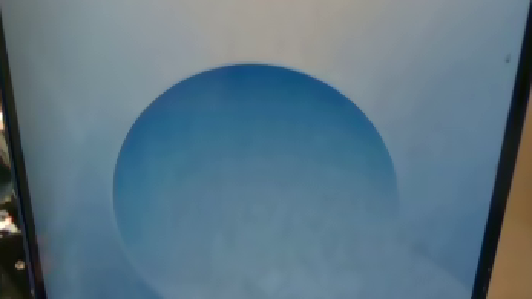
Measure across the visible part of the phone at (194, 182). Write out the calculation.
Actual size: about 7.5 cm
Edge pixels: (17, 182), (508, 182)
Size in the image = 508 - 17 = 491 px
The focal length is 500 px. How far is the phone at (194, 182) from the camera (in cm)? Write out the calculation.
Depth = focal length * actual size / size in the image = 500 * 7.5 / 491 = 7.6 cm
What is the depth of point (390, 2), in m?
0.067
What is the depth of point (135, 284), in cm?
8.3
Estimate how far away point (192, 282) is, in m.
0.082
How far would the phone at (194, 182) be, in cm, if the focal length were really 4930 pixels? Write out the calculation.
Depth = focal length * actual size / size in the image = 4930 * 7.5 / 491 = 75.3 cm
